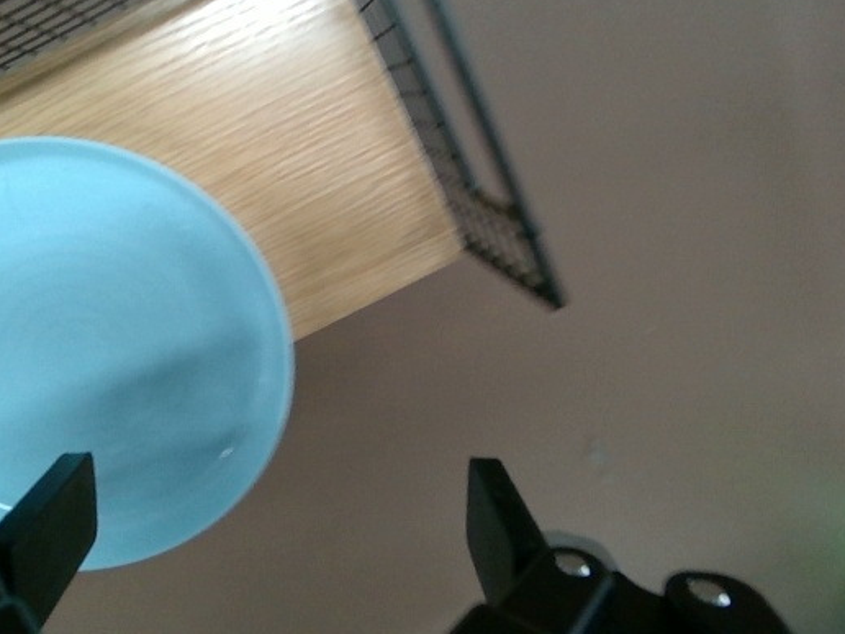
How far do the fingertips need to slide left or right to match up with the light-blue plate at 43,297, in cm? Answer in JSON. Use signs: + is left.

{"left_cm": 9.9}

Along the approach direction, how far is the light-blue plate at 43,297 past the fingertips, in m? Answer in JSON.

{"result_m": 0.084}

